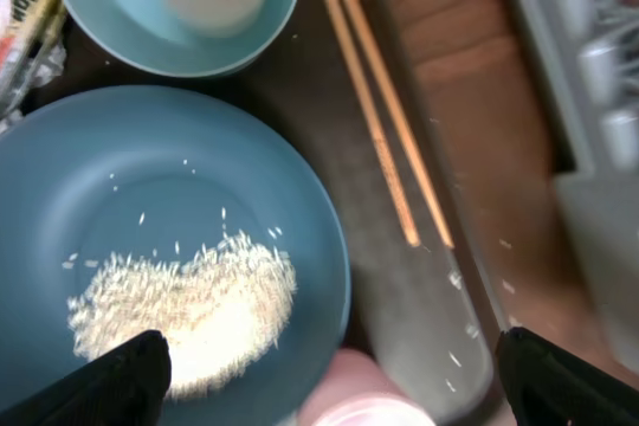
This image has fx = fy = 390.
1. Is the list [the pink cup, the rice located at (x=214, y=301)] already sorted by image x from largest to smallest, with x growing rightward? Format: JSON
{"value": "yes"}
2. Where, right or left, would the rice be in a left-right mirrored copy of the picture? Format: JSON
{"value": "right"}
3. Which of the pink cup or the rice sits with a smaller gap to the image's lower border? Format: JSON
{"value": "the pink cup"}
